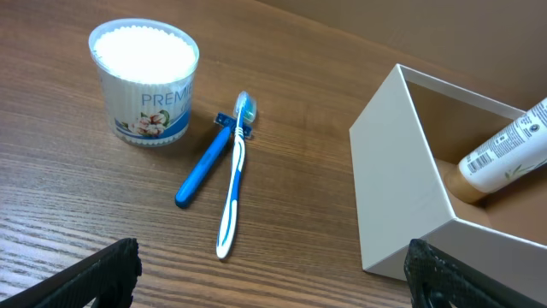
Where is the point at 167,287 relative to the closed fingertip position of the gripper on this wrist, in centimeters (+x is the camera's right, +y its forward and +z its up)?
(-7.3, 9.6, -5.9)

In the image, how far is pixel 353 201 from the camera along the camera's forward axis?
0.291 metres

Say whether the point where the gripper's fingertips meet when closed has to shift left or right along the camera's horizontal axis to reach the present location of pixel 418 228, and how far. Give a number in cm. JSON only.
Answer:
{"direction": "right", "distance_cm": 10.1}

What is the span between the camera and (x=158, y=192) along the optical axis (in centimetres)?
23.3

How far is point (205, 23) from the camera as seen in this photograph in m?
0.431

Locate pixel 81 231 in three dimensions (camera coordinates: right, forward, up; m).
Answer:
(-0.138, 0.196, -0.055)

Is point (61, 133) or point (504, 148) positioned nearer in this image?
point (61, 133)

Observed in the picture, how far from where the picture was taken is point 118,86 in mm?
205

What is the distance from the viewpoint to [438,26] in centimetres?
56.2

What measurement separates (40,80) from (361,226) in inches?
13.53

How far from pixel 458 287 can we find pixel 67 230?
0.756 ft

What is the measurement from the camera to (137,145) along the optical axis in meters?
0.254

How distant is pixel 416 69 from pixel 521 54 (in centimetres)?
24.5

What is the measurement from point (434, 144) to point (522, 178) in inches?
3.80

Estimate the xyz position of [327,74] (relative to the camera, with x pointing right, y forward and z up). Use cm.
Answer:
(8.5, 44.3, 12.9)

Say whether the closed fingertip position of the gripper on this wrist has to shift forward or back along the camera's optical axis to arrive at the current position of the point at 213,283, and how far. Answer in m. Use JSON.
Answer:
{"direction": "forward", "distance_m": 0.106}

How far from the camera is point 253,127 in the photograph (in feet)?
1.035

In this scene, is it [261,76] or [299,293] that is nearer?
[299,293]

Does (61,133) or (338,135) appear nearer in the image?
(61,133)

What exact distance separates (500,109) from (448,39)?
0.336 meters

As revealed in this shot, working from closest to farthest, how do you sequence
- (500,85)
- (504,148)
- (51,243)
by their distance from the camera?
(51,243)
(504,148)
(500,85)

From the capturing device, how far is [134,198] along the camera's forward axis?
0.223m

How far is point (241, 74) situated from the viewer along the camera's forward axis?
37.4cm

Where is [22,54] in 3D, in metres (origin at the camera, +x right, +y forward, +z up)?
(-0.259, 0.283, 0.103)

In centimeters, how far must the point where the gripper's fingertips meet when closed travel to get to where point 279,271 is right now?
14.0

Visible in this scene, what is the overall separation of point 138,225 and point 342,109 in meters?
0.294

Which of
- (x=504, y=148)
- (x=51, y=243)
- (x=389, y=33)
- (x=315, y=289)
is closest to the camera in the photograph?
(x=51, y=243)
